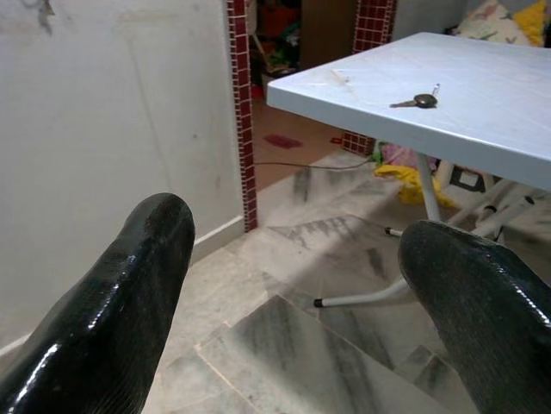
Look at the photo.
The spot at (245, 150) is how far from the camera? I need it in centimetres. 124.5 cm or so.
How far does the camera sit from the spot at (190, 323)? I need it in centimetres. Roughly 108.3 cm from the viewpoint.
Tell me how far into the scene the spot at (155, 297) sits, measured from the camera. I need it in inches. The camera is 2.9 in from the spot at (155, 297).
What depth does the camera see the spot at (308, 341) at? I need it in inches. 40.5 in or so.
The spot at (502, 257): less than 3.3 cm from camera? No.
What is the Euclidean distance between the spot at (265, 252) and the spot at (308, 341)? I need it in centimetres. That's roughly 40.0 cm.
